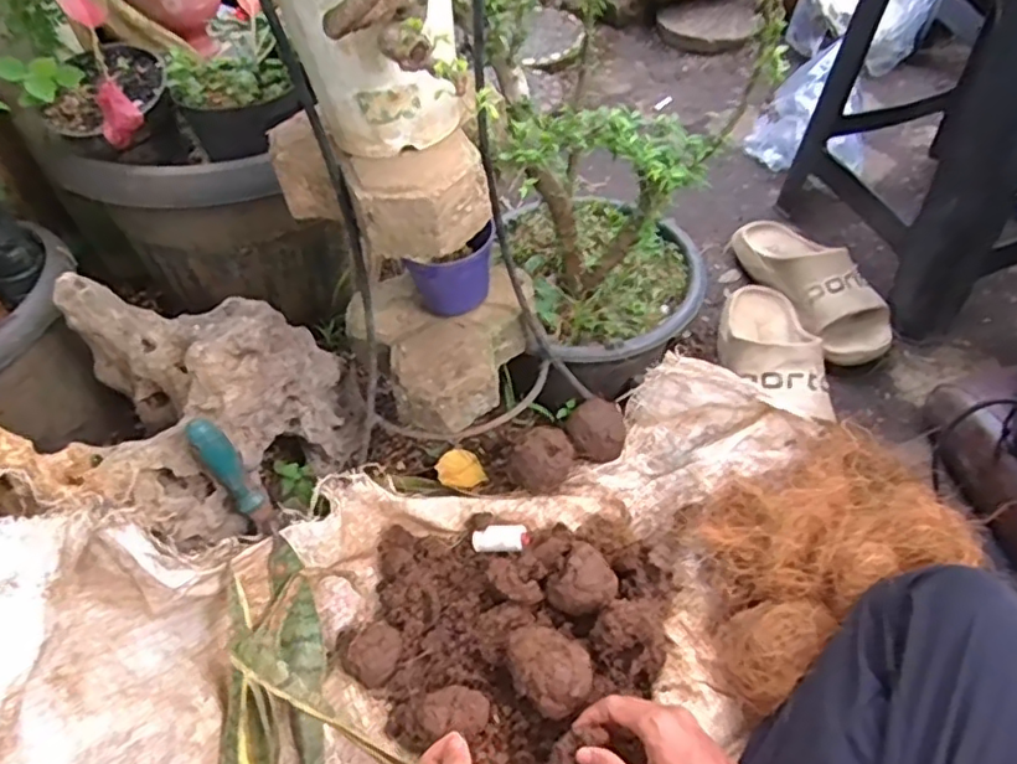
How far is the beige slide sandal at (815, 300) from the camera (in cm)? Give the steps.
Opposite edges: (755, 221), (881, 357)
True span ≈ 24.1 cm
Apparent span = √((881 − 755)² + (357 − 221)²) = 185 px
Focal length ≈ 720 px
Distance from the camera = focal length × true span ÷ apparent span = 720 × 24.1 ÷ 185 = 93.8 cm
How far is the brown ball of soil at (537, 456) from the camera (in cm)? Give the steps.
Opposite edges: (507, 461), (575, 460)
True span ≈ 7.1 cm
Apparent span = √((575 − 507)² + (461 − 460)²) = 68 px
Distance from the camera = focal length × true span ÷ apparent span = 720 × 7.1 ÷ 68 = 75.2 cm
